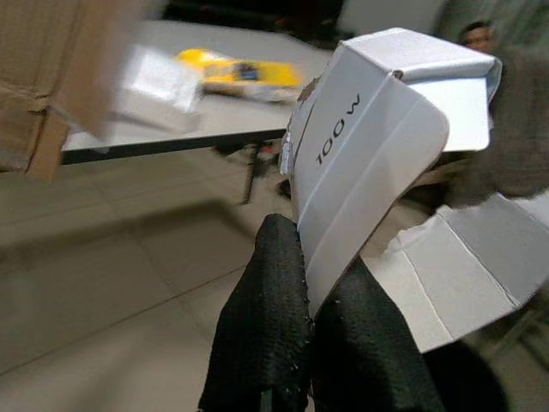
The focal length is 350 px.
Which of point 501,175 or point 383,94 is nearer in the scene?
point 383,94

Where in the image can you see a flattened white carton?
(377, 146)

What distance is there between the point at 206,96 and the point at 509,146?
90.7cm

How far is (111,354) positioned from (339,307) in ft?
3.23

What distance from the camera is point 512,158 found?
3.347 ft

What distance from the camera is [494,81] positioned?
0.07m

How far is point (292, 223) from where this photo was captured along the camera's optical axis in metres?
0.08

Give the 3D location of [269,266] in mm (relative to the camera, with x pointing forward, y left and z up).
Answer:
(65, 0, -12)

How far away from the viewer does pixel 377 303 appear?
6.2cm

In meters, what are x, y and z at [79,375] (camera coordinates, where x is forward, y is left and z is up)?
(0.838, 0.457, -0.416)

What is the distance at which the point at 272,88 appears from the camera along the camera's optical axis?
59.8 centimetres

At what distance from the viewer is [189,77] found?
21.76 inches

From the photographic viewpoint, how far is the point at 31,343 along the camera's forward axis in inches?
34.18

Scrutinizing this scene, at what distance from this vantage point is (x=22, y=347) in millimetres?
861

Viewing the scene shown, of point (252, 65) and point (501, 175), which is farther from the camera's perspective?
point (501, 175)

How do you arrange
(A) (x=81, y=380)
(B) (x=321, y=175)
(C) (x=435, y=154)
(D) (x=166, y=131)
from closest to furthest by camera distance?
1. (C) (x=435, y=154)
2. (B) (x=321, y=175)
3. (D) (x=166, y=131)
4. (A) (x=81, y=380)

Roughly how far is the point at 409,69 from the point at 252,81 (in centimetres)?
55.8

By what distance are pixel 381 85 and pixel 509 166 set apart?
1.18m
